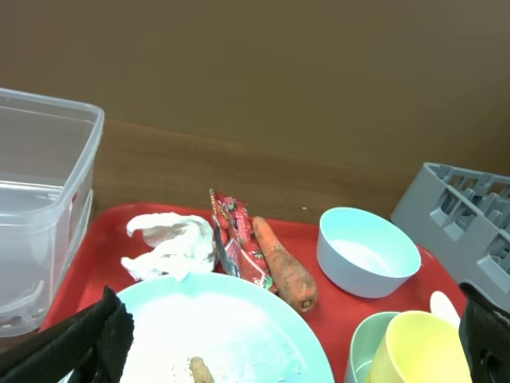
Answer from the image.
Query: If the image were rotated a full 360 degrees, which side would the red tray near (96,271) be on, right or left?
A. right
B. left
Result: B
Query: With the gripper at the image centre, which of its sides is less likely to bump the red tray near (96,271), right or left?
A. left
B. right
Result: B
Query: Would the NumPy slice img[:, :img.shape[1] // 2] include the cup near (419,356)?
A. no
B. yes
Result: A
